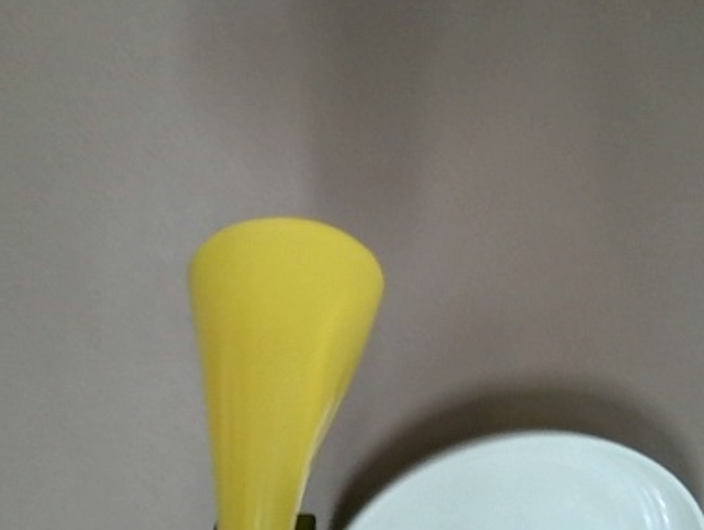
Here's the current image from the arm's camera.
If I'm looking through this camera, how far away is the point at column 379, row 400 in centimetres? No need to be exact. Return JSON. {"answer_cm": 34}
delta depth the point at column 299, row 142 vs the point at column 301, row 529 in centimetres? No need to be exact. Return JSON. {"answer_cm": 15}
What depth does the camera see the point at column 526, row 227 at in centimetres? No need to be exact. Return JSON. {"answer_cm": 32}
